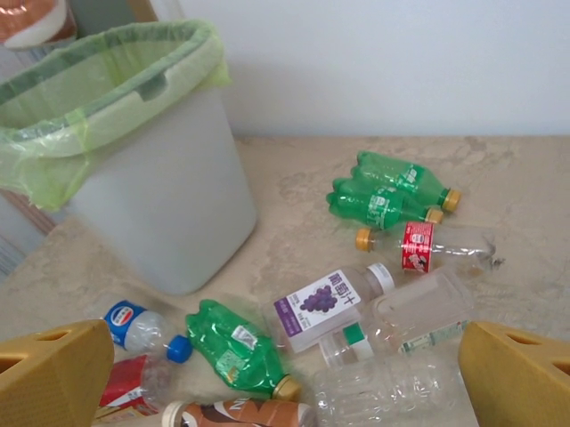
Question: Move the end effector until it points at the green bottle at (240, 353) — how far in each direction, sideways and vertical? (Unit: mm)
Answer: left: 50 and down: 246

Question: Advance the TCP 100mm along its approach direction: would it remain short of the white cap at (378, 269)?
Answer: yes

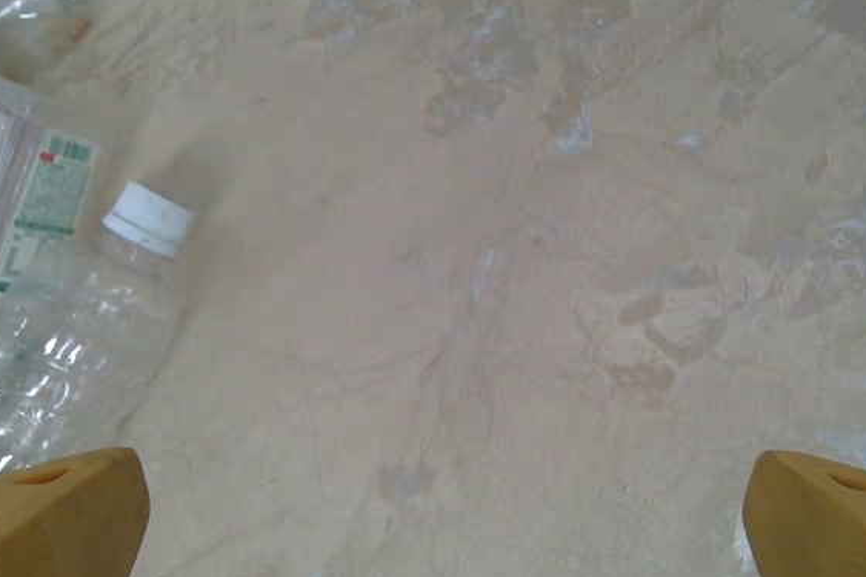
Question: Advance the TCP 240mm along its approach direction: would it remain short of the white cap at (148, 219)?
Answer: no

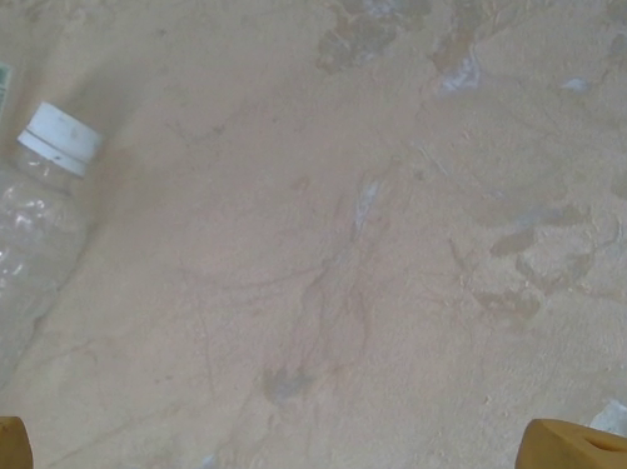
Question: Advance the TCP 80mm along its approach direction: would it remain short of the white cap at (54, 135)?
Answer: yes

